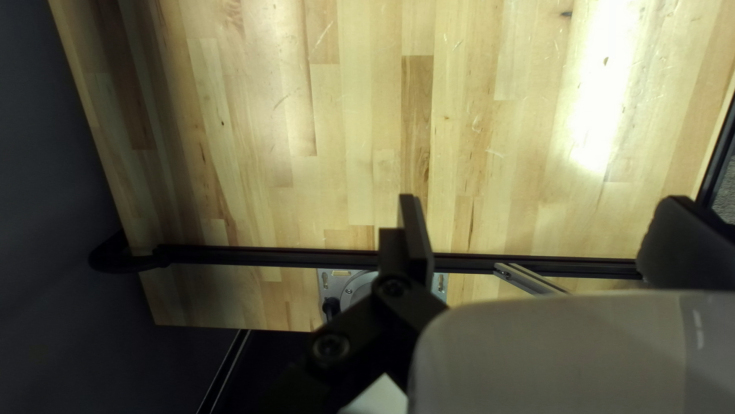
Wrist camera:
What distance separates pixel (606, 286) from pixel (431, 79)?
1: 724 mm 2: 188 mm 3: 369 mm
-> 3
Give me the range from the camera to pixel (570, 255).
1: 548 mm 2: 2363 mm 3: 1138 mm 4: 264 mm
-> 1
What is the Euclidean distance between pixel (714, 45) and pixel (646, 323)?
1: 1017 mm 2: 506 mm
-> 2
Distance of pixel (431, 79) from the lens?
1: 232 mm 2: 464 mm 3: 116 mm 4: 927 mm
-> 2
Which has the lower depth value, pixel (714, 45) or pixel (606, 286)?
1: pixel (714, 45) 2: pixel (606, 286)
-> 1
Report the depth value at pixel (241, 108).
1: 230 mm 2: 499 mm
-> 2
